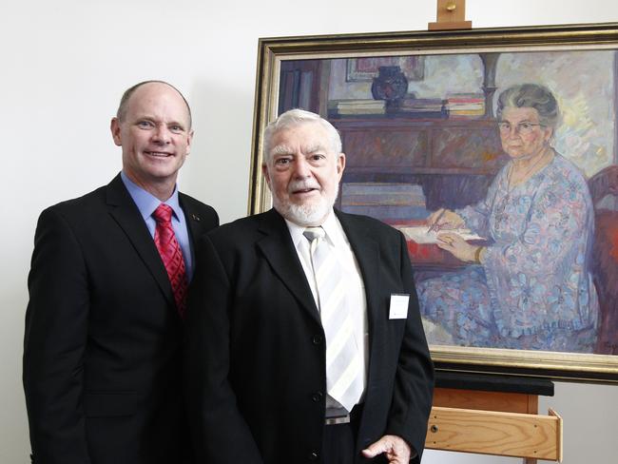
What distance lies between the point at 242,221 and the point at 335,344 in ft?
1.51

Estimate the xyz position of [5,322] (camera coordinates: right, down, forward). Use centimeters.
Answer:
(-162, 48, 288)

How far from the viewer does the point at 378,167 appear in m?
2.33

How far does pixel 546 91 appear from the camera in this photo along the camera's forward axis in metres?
2.18

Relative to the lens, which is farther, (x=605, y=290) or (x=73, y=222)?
(x=605, y=290)

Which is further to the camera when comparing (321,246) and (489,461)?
(489,461)

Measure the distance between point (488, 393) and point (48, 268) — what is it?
63.7 inches

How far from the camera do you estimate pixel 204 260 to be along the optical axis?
4.94ft

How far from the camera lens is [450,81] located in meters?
2.27

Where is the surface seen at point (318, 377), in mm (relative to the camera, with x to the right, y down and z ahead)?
(27, 388, 1435)

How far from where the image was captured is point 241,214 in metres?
2.86

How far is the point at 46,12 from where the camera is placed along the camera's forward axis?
2.94 meters

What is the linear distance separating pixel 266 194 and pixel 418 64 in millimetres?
861

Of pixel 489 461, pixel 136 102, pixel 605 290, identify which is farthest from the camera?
pixel 489 461

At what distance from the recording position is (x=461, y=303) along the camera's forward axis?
7.16ft

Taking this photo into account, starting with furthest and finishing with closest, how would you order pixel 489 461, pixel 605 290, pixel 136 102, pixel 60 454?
pixel 489 461, pixel 605 290, pixel 136 102, pixel 60 454

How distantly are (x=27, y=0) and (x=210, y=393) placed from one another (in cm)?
261

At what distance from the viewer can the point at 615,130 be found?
6.93 ft

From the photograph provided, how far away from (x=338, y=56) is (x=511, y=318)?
133 centimetres

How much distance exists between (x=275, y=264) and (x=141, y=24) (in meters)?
2.05

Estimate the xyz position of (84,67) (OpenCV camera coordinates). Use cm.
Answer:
(-122, -89, 293)

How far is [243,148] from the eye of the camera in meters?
2.89

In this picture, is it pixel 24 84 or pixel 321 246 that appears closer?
pixel 321 246
